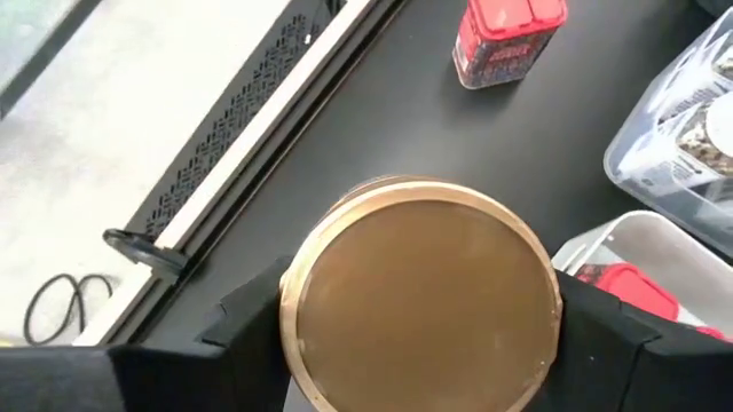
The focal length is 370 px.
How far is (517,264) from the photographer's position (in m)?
0.078

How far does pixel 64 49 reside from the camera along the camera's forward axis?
4.505 ft

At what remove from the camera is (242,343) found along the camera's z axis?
6.3 cm

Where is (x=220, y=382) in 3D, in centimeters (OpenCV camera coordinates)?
(-2.3, 2.7, 5.7)

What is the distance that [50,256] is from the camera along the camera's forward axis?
1.247 meters

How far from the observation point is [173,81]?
4.326ft

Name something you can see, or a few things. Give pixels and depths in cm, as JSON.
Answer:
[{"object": "brown-lidded jar", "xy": [420, 293], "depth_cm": 7.8}]

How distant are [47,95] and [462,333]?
1.806 m

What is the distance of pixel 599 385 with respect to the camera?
66 mm

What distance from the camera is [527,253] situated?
7.8 cm

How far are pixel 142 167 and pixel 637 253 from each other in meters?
1.417

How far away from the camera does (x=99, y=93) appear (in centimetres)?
133.5

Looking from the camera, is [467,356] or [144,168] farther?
[144,168]

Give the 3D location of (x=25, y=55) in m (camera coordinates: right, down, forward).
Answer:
(-1.294, -0.579, 1.381)

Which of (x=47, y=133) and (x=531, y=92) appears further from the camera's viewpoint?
(x=47, y=133)

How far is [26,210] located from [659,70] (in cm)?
174.9

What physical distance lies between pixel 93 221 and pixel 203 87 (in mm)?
596

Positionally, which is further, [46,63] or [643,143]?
[46,63]
